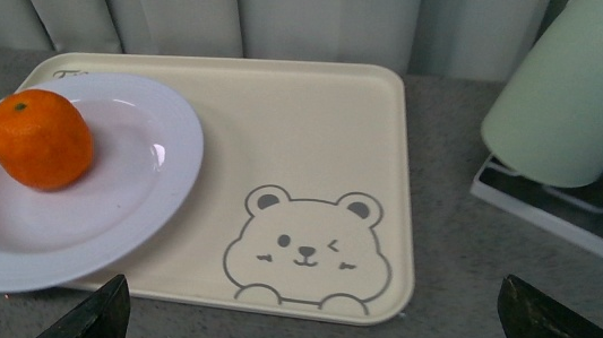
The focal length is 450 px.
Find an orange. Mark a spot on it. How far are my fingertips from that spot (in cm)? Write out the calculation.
Where the fingertips would meet: pixel (303, 287), depth: about 10.0 cm
Orange: pixel (39, 135), depth: about 32.4 cm
Ahead = object depth - fingertip depth = 32.4 - 10.0 = 22.4 cm
Right of the fingertips: about -17.3 cm
Down from the fingertips: about -6.0 cm
Distance = sqrt(ahead^2 + right^2 + down^2) = sqrt(22.4^2 + (-17.3)^2 + (-6.0)^2) = 28.9 cm
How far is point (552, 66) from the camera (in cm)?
24.7
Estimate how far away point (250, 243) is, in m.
0.33
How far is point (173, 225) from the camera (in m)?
0.34
